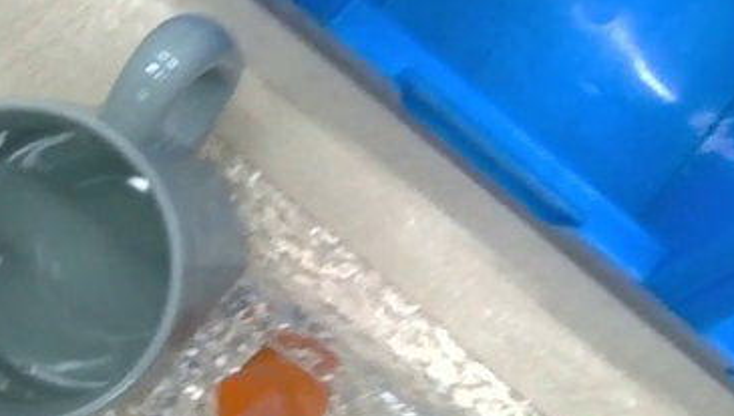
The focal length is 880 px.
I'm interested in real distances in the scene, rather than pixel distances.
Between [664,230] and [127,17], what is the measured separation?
206 mm

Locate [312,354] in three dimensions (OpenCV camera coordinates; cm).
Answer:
(-1.5, 4.1, 24.5)

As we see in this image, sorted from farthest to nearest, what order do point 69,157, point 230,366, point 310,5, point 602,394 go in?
point 602,394 > point 69,157 > point 310,5 > point 230,366

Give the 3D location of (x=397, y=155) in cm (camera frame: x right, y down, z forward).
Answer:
(1.2, -1.9, 32.6)

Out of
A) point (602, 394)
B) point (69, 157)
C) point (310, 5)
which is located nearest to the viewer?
point (310, 5)

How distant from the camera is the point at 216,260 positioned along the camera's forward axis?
263 mm

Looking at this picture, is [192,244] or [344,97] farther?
[344,97]

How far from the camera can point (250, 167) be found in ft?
1.067

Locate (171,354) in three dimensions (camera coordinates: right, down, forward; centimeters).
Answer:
(-5.4, 4.1, 24.5)

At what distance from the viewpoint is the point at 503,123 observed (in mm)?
274

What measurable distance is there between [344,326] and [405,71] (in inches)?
4.01

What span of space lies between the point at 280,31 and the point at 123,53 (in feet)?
0.188

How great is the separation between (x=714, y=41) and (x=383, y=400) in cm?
18.5

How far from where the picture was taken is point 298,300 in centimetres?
32.3

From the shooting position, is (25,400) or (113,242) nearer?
(25,400)

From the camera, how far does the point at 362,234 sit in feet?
1.066

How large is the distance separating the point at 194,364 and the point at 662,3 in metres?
0.217

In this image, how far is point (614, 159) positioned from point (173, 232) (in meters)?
0.171

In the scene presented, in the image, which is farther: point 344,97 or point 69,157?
point 344,97

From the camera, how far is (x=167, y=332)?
0.235 metres

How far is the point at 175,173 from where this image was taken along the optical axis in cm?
25.6

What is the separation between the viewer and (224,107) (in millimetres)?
326

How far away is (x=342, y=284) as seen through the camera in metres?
0.324
